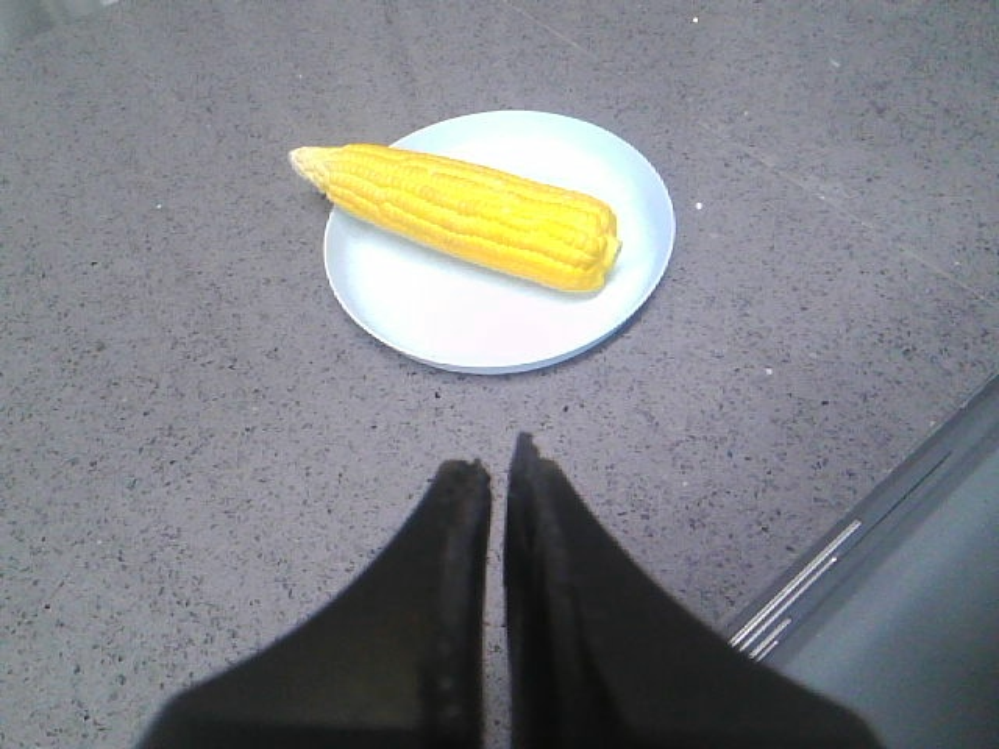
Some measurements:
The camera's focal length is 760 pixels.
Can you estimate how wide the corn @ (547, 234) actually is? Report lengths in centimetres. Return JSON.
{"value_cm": 4.3}
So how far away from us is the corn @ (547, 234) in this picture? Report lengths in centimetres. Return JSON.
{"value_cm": 35.7}
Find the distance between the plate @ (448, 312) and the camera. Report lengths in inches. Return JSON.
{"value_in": 15.2}
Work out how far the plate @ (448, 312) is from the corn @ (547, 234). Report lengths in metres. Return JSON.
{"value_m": 0.066}
